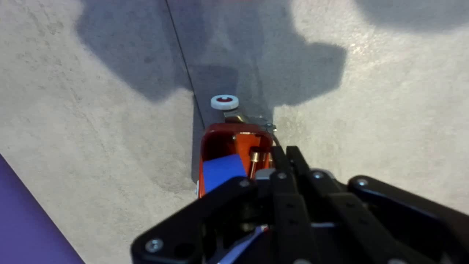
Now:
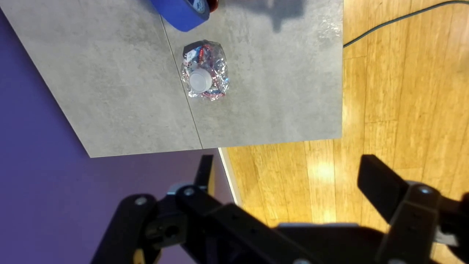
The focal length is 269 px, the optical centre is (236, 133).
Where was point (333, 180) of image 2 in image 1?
hidden
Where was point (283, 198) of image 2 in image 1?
hidden
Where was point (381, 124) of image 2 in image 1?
hidden
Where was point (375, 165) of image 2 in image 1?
on the gripper
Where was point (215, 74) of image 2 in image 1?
hidden
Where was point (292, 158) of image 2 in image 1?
hidden
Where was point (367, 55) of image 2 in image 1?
hidden
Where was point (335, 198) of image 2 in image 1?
hidden
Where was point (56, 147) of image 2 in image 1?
out of view
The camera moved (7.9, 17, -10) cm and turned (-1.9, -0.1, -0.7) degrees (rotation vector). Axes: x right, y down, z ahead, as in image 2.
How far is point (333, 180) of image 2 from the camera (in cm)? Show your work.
In image 1: hidden, so can't triangulate
Estimated depth: about 150.9 cm
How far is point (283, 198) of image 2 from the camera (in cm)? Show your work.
In image 1: hidden, so can't triangulate
Estimated depth: about 165.6 cm
